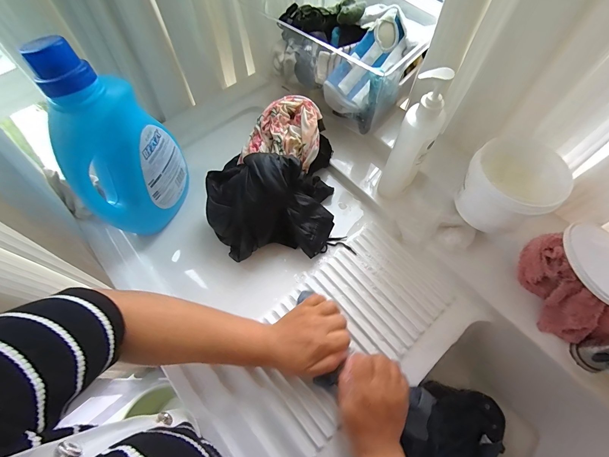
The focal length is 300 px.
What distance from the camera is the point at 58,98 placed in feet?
1.199

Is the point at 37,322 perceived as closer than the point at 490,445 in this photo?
Yes

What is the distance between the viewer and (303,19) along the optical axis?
23.41 inches

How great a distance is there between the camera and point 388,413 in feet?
1.194

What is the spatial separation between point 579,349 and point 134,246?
2.455 ft

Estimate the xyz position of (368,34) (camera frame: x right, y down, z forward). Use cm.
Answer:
(11.8, -35.8, 55.2)

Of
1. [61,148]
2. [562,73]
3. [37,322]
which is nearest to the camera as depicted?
[37,322]

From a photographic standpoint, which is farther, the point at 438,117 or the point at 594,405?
the point at 594,405

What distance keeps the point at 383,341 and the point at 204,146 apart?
1.814 ft

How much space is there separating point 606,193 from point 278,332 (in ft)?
1.636

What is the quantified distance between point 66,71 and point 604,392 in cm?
87.2

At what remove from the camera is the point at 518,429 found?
0.562m

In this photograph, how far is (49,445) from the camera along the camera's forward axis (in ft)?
0.679

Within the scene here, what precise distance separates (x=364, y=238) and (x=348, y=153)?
219 mm

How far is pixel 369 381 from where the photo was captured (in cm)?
37.6

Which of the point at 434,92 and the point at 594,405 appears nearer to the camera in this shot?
the point at 434,92

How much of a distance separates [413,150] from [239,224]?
0.945 ft

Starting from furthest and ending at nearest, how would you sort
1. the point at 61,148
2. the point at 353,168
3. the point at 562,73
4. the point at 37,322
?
the point at 353,168 → the point at 61,148 → the point at 562,73 → the point at 37,322

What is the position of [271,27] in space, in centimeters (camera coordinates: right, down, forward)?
(-7.3, -44.8, 66.7)

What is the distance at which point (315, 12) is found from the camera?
58.3cm

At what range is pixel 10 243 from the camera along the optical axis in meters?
0.480

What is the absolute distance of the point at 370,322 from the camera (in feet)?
1.571

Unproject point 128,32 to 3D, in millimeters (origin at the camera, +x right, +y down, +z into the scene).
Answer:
(-296, -329, 503)
